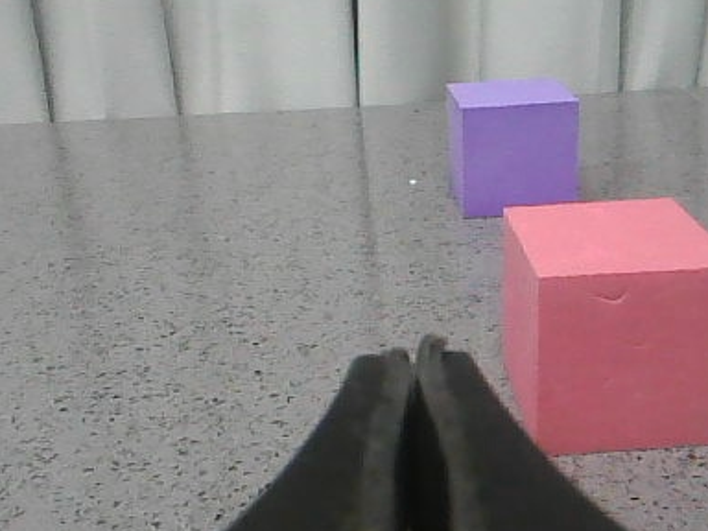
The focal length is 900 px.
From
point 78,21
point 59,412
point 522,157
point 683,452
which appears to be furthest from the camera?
point 78,21

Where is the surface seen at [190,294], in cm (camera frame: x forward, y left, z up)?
(40.5, 7.1, -1.2)

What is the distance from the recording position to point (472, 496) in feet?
0.269

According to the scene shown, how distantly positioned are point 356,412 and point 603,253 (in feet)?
0.594

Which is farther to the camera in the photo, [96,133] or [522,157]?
[96,133]

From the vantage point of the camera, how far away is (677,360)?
264mm

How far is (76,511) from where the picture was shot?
0.272 metres

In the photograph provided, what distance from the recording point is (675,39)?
691 mm

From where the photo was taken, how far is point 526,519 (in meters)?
0.078

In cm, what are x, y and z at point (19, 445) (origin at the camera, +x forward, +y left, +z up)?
(30.5, 10.7, -5.7)

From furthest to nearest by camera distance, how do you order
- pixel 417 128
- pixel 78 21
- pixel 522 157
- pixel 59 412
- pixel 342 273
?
pixel 78 21 > pixel 417 128 > pixel 522 157 > pixel 342 273 > pixel 59 412

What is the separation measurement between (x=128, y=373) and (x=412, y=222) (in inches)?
7.04

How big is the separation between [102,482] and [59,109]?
50.5cm

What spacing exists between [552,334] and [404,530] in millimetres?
176

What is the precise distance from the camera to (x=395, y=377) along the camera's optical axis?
113 mm

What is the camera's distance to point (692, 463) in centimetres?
26.8

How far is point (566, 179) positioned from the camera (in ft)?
1.512

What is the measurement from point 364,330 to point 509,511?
11.09 inches

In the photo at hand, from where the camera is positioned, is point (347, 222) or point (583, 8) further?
point (583, 8)

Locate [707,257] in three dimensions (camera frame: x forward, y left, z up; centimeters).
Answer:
(25.8, -10.3, 0.2)

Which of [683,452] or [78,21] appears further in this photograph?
[78,21]

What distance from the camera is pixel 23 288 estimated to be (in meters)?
0.422

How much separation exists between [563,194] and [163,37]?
372mm
